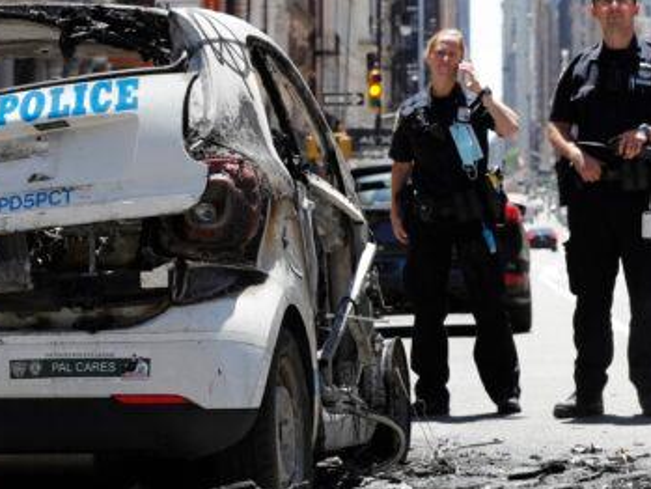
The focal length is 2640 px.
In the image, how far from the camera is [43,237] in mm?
7925

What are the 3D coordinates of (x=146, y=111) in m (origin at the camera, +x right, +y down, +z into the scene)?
(-0.52, -0.39, 7.68)

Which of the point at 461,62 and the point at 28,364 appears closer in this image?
the point at 28,364

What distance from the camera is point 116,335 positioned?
7420mm

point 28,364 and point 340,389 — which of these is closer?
point 28,364

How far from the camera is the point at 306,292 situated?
8176mm

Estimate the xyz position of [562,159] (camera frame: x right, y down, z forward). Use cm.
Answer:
(106, -38, 1190)

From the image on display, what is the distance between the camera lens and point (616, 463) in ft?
30.7

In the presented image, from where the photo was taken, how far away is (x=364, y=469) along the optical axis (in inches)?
368

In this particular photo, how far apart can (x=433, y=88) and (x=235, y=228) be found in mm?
4587

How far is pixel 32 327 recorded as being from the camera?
24.7 feet

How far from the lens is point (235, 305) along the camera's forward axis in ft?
24.6

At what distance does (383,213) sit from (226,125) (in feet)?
39.5

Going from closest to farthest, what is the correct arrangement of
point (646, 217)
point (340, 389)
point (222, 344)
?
point (222, 344) < point (340, 389) < point (646, 217)

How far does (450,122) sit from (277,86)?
3.19 m

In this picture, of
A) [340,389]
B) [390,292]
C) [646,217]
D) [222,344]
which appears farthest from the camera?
[390,292]

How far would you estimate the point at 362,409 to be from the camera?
29.4 ft

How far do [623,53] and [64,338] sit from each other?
4.96 metres

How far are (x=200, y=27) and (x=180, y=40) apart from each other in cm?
10

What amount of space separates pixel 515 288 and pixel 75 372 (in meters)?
13.3

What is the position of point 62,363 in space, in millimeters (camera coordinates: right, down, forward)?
(-740, 334, 7424)

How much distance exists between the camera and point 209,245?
756 centimetres

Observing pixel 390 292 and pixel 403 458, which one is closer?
pixel 403 458
